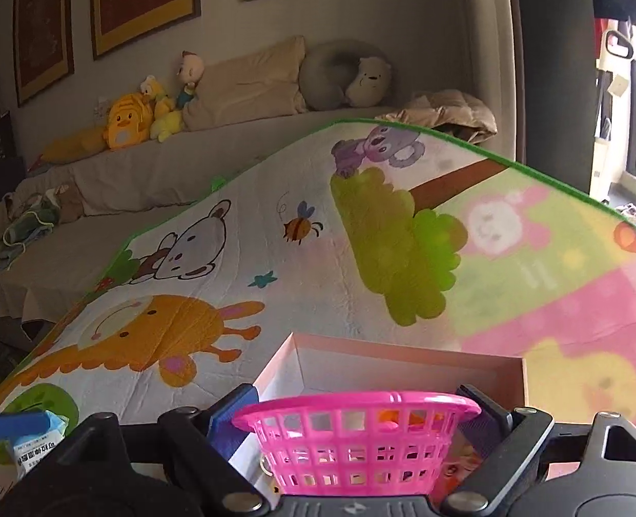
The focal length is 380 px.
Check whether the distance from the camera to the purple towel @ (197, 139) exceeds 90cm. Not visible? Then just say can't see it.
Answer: can't see it
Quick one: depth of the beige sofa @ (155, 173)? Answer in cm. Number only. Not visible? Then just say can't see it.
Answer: 143.7
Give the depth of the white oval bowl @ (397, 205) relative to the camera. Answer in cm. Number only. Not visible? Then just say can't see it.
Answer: can't see it
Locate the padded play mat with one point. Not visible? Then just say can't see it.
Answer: (529, 271)
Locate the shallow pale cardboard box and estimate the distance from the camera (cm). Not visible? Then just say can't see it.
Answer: (401, 360), 29.5cm
